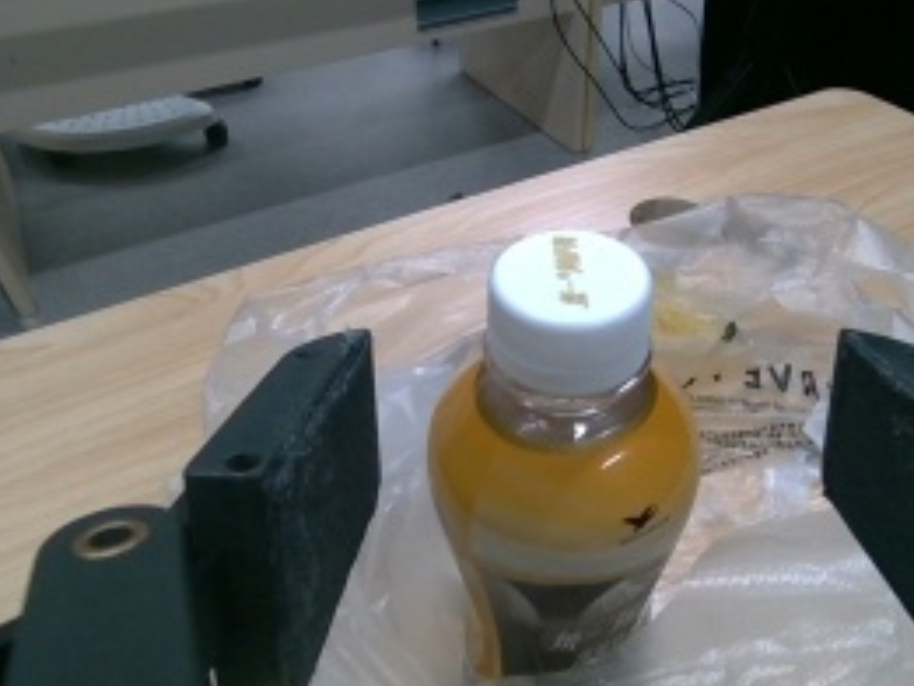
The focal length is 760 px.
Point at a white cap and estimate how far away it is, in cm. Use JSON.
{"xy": [569, 278], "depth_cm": 13.5}
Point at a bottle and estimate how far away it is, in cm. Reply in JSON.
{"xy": [562, 428], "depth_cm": 14.2}
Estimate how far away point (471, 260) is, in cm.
28.4
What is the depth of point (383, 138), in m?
1.80
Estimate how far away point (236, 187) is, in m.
1.64
